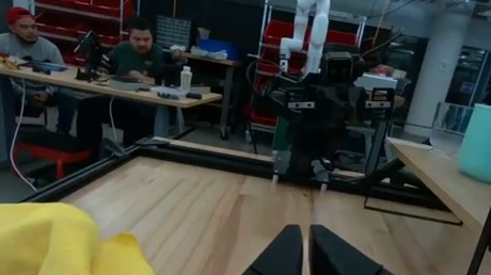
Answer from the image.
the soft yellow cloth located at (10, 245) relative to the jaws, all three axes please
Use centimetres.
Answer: Left: 26.4 cm, down: 10.9 cm, forward: 18.6 cm.
